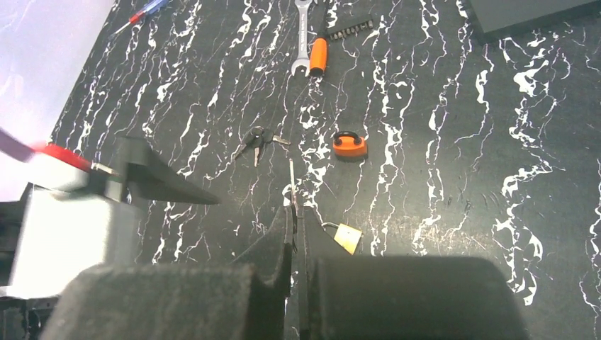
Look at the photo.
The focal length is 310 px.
<question>what is distance between point 184,70 and point 45,168
Give it in centimeters. Round it.</question>
<answer>51</answer>
<question>If I'm looking through this camera, how far away is point 45,168 (centimeters)? Round it.</question>
<answer>14</answer>
<question>Which is closer to where the photo was taken from, point 164,44 or point 211,144?</question>
<answer>point 211,144</answer>
